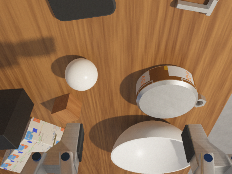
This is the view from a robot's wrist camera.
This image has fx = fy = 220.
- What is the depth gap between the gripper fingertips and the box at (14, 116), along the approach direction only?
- 10.9 centimeters more.
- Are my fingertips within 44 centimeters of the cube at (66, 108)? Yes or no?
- Yes.
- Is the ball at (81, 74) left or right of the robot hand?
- I'm going with left.
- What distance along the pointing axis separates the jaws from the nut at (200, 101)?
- 14.5 centimeters from the fingertips.
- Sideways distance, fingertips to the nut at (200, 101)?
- Probably 12.4 centimeters right.
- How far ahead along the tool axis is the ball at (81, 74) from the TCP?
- Looks like 11.9 centimeters.
